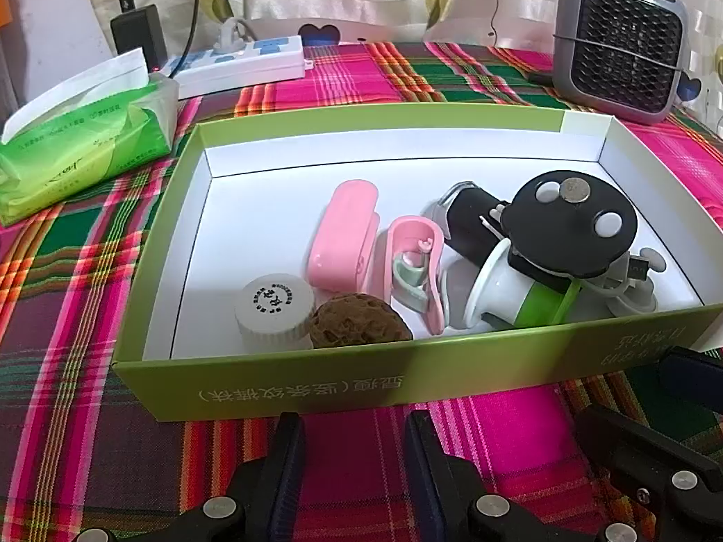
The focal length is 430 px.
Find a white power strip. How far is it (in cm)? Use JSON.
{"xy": [262, 60], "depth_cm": 31.6}
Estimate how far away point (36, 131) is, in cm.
20.9
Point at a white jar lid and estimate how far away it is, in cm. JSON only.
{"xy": [274, 307], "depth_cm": 13.5}
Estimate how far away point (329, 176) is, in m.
0.214
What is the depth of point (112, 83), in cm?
22.0
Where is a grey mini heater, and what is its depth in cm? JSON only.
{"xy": [621, 44], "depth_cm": 24.3}
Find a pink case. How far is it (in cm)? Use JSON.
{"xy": [339, 257], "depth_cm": 14.6}
